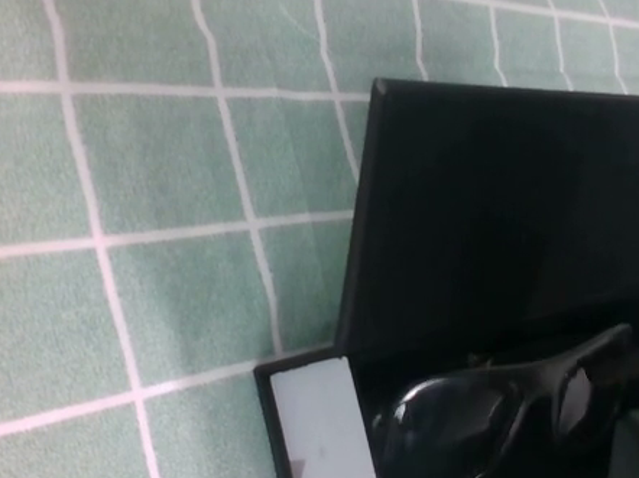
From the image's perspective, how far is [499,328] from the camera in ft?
0.842

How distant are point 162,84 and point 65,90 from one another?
0.029 metres

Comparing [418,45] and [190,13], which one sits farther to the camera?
[418,45]

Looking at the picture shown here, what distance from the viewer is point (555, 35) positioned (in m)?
0.388

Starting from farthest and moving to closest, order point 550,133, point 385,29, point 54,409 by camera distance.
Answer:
point 385,29, point 550,133, point 54,409

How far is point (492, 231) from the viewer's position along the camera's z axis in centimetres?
24.2

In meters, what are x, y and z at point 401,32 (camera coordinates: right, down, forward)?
(0.030, -0.075, 0.320)

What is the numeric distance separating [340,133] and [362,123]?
1.2cm

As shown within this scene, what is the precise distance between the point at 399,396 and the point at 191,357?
5.6cm

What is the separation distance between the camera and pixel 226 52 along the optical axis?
26.5 centimetres

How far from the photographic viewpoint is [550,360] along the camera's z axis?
0.264 meters

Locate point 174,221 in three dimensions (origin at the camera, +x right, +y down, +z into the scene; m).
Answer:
(-0.039, -0.005, 0.238)

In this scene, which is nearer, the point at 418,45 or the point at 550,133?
the point at 550,133

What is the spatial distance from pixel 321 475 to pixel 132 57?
0.124 metres

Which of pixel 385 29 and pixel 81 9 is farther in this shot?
pixel 385 29

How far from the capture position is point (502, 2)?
36.7 cm

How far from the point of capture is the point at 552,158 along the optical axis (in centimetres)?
25.3

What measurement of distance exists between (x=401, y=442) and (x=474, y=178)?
72 millimetres

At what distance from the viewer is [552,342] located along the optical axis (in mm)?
278

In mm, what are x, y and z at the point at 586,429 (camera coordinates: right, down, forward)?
(83, 60, 268)

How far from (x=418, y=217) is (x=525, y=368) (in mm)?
67

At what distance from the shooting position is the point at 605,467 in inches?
10.66

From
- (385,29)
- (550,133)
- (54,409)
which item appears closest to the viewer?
(54,409)
